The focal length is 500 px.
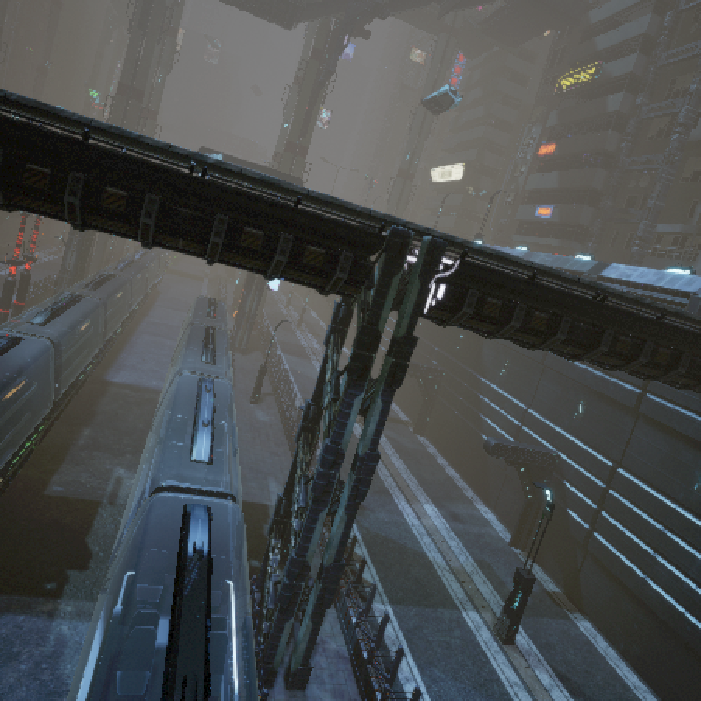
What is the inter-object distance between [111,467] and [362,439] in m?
15.2

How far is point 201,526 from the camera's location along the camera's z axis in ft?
33.5

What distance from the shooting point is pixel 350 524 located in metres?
12.9

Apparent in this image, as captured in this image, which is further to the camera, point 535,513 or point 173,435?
point 535,513

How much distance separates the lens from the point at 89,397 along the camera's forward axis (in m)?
28.3

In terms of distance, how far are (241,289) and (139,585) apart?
1862 inches

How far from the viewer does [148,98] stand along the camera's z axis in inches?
2018

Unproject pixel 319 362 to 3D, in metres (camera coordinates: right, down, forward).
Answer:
(-2.94, 0.93, 46.80)

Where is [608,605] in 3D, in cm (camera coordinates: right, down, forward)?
(979, 954, 2026)

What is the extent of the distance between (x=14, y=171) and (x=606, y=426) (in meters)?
22.3

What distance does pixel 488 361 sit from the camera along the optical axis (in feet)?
100

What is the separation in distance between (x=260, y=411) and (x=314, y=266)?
2168cm

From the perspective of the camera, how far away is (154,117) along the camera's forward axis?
5196 centimetres

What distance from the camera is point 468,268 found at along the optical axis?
11.0 meters

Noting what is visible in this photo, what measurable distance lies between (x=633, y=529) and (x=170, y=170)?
791 inches

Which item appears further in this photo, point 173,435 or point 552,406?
point 552,406

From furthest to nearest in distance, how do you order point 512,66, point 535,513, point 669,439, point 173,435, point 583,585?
point 512,66, point 535,513, point 583,585, point 669,439, point 173,435

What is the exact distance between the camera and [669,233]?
1400 inches

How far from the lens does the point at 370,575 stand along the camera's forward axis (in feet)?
63.2

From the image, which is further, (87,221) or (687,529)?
(687,529)

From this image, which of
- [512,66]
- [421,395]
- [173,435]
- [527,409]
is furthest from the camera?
[512,66]

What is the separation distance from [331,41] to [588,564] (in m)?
45.4

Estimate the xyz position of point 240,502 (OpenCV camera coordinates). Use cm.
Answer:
(-454, 610, 2107)
